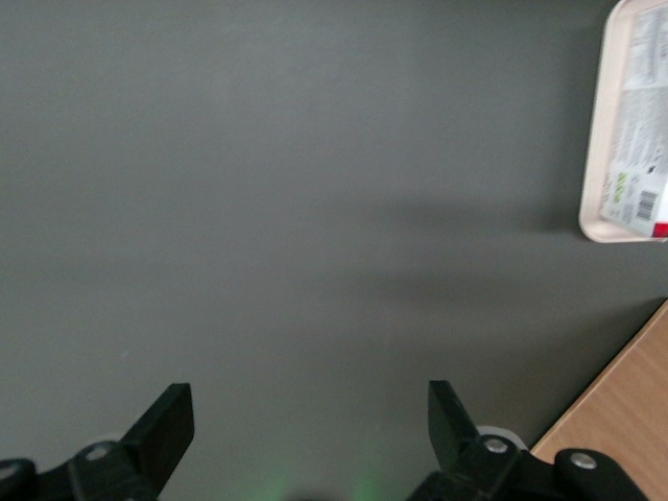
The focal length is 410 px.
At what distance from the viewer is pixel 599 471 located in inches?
3.57

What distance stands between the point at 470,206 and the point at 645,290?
0.828 ft

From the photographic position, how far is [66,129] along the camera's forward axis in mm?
486

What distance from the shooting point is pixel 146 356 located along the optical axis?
59.1cm

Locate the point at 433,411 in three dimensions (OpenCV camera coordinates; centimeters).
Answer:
(3.3, 5.4, 13.9)

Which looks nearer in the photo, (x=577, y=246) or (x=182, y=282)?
(x=577, y=246)

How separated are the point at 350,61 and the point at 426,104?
0.318 feet

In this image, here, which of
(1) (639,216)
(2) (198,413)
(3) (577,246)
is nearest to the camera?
(1) (639,216)

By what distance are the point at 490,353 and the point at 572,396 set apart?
0.456ft

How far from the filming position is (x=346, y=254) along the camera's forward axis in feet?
1.698

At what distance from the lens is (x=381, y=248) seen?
20.17 inches

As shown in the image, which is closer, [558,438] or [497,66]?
[497,66]

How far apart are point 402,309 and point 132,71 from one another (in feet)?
1.426

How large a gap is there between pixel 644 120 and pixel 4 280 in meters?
0.808

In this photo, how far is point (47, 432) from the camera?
655mm

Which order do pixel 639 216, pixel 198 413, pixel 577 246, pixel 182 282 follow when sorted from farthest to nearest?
pixel 198 413 → pixel 182 282 → pixel 577 246 → pixel 639 216

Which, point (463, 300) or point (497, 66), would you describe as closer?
point (497, 66)

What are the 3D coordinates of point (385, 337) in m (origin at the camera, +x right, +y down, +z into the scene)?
(0.067, 0.112, 0.555)

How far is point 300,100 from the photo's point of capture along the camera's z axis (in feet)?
1.505

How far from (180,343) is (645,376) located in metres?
0.603

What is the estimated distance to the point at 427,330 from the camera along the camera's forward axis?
547 millimetres

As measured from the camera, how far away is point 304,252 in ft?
1.706

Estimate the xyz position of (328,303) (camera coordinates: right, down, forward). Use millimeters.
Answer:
(-12, 63, 542)
